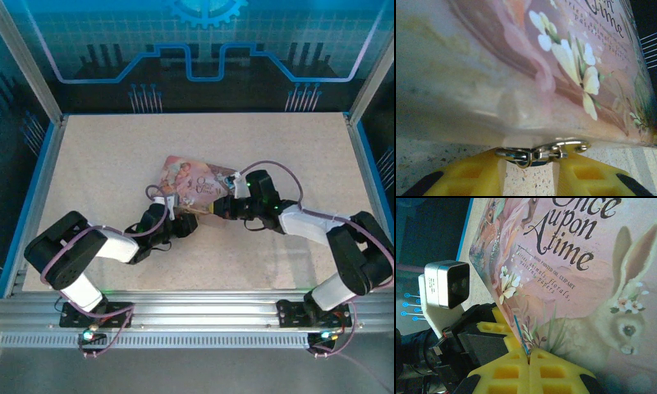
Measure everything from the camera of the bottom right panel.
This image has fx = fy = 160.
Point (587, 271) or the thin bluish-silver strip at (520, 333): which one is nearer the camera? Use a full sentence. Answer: Between point (587, 271) and the thin bluish-silver strip at (520, 333), the one more in the foreground is point (587, 271).
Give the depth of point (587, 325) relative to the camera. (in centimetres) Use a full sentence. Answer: Point (587, 325) is at a depth of 8.0 centimetres.
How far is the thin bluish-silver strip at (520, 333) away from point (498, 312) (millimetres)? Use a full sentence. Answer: The distance from the thin bluish-silver strip at (520, 333) to point (498, 312) is 70 millimetres.
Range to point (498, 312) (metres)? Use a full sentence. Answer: Relative to the camera, point (498, 312) sits at a depth of 0.183 metres.
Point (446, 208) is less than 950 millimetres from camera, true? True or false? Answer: True
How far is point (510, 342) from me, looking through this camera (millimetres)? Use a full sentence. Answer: In this image, the depth of point (510, 342) is roughly 129 millimetres.
